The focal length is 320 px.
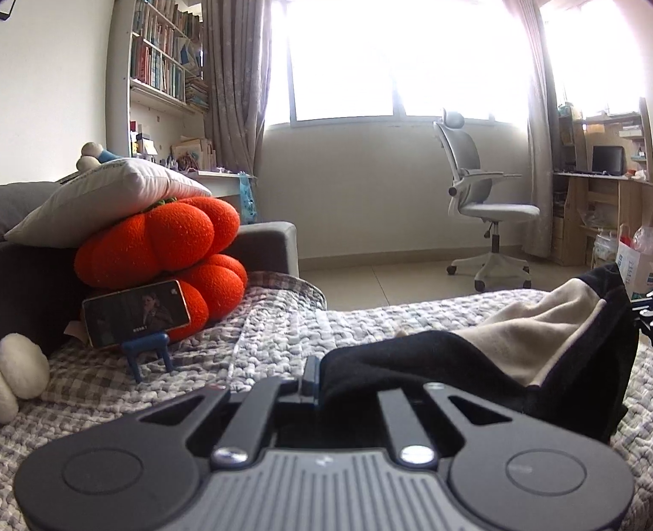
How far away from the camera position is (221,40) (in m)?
1.81

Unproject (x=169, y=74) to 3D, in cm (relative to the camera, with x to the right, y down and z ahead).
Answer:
(-91.9, -115.0, 147.0)

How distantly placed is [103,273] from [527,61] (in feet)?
9.55

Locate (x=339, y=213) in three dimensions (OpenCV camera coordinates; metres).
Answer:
(0.096, -0.388, 2.341)

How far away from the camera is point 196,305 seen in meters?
0.52

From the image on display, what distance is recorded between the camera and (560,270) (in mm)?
1909

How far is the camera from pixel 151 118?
1.61 meters

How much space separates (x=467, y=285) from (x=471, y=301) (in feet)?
4.55

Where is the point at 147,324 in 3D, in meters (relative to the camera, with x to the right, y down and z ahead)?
(-0.270, 0.085, 0.420)

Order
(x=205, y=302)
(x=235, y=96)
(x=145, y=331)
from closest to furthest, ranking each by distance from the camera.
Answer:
(x=145, y=331)
(x=205, y=302)
(x=235, y=96)

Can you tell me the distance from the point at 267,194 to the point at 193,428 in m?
2.34

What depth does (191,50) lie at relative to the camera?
166.9cm

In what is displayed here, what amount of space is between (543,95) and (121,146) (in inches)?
111.63

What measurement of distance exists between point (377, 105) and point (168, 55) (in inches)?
59.76

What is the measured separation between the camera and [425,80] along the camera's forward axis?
6.990 ft

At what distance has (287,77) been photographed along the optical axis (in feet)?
6.89

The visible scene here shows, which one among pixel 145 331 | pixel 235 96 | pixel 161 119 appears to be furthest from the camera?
pixel 235 96

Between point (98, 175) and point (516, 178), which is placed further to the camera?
point (516, 178)

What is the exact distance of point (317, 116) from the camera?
7.236 feet

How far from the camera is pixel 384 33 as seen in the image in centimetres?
204.0

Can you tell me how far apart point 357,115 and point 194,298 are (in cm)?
210.9

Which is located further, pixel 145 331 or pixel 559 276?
pixel 559 276

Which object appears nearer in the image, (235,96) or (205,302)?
(205,302)
